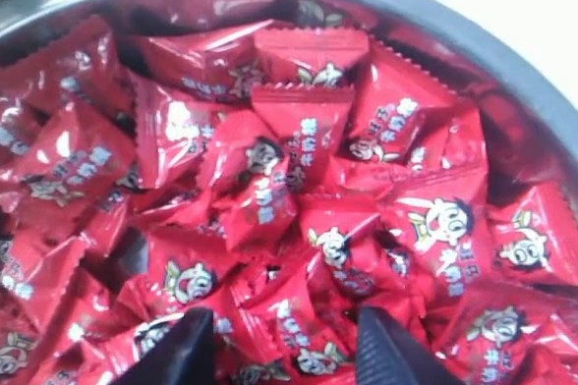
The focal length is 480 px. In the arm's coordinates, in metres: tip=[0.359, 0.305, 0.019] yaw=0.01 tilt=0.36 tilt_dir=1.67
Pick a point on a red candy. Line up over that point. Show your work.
Red candy: pixel (539, 240)
Spot straight below the gripper: (287, 334)
Error right in the image: about 0.069 m
Error up in the image: about 0.025 m
Image right, in the arm's axes = (cos(yaw), sin(yaw)) = (cos(0.01), sin(0.01)) = (1.000, 0.010)
Image up, in the arm's axes = (-sin(yaw), cos(yaw)) = (-0.010, 1.000)
Move = error right * image right + error up * image up = 0.069 * (1.000, 0.010) + 0.025 * (-0.010, 1.000) = (0.069, 0.026) m
Target = tip + move = (0.359, 0.305) + (0.069, 0.026) = (0.428, 0.331) m
Distance to move = sqrt(0.069^2 + 0.026^2) = 0.074 m
Lined up already (within 0.02 m)? 0.074 >= 0.02, so no
